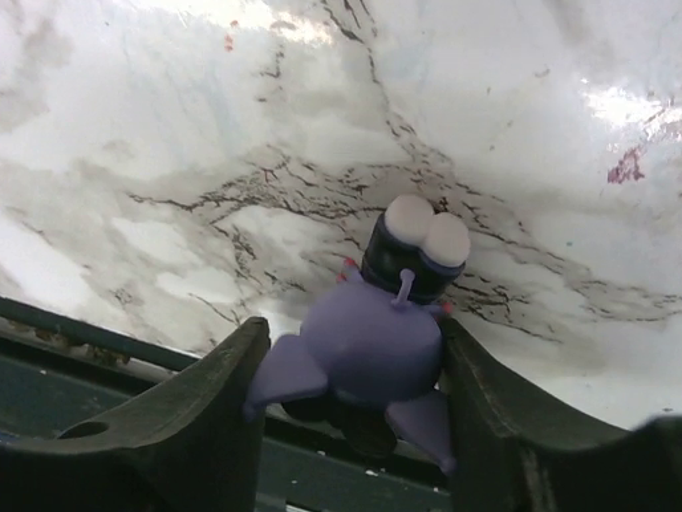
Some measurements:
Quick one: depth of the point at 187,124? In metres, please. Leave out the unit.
0.131
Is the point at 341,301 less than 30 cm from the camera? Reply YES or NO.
YES
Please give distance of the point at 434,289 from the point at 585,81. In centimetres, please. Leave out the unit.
5.6
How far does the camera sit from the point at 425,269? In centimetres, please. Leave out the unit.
12.0
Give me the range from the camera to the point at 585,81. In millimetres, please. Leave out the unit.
103
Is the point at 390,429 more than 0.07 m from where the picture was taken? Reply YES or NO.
YES
